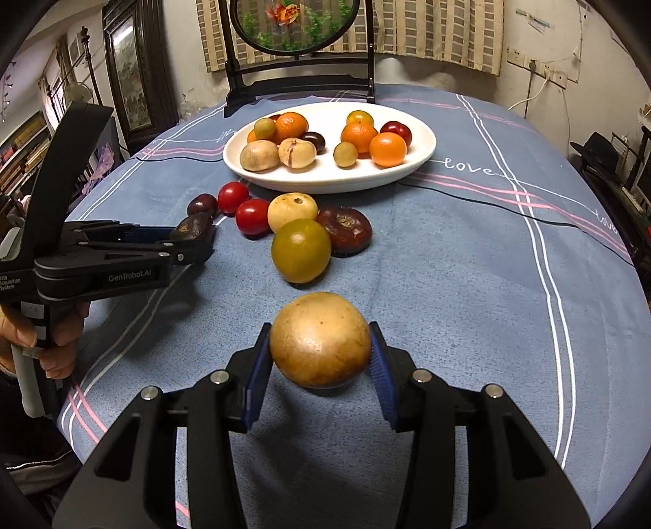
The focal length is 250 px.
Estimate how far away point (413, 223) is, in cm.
19.9
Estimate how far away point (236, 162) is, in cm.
25.8
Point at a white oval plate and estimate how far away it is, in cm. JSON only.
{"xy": [326, 118], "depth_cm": 34.9}
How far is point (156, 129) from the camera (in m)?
1.181
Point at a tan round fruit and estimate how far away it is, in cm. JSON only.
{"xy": [320, 338], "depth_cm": 9.6}
